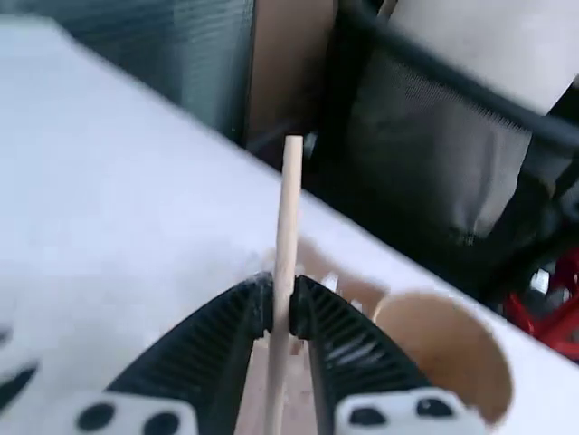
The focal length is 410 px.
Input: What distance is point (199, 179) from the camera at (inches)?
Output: About 17.9 inches
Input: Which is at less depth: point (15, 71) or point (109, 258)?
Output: Point (109, 258)
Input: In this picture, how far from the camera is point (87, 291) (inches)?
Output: About 13.5 inches
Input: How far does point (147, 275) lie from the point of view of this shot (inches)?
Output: About 14.5 inches
